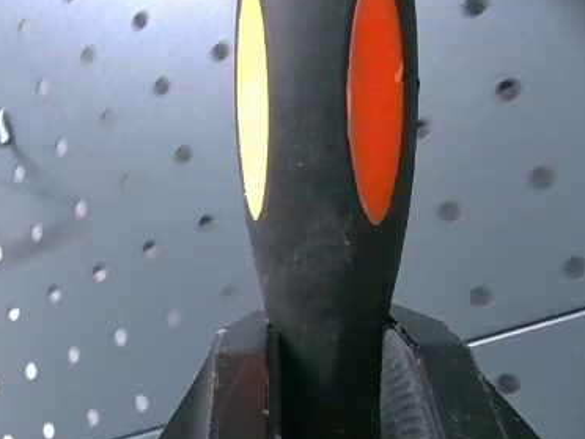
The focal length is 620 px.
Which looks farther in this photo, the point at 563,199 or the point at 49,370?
the point at 49,370

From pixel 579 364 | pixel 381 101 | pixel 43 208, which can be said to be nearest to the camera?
pixel 381 101

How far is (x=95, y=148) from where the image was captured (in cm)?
23.6

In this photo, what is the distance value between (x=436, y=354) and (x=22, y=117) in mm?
224

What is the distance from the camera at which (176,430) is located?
6.8 cm

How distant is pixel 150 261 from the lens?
8.90 inches

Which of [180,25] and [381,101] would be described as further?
[180,25]

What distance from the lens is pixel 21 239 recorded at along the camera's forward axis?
0.252 metres

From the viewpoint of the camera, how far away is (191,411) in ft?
0.230

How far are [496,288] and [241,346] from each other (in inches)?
4.78

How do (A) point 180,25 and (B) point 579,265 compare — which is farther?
(A) point 180,25

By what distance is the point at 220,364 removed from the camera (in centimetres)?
7.5

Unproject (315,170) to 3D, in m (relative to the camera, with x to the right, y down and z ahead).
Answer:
(0.003, -0.006, 0.079)

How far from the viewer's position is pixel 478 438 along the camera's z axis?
0.215 feet

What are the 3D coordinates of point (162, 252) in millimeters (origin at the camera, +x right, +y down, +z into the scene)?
(-48, 12, 224)

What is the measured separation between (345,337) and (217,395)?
20mm

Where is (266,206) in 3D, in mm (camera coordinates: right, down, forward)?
(-4, -1, 83)

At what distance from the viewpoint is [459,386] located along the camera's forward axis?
0.072 meters

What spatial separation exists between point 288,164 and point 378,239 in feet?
0.050

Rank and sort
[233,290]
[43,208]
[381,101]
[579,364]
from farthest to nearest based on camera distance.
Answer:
[43,208], [233,290], [579,364], [381,101]

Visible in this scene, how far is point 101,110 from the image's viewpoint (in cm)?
23.5

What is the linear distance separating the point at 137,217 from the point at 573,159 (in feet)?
0.477

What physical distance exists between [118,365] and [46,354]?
0.124ft
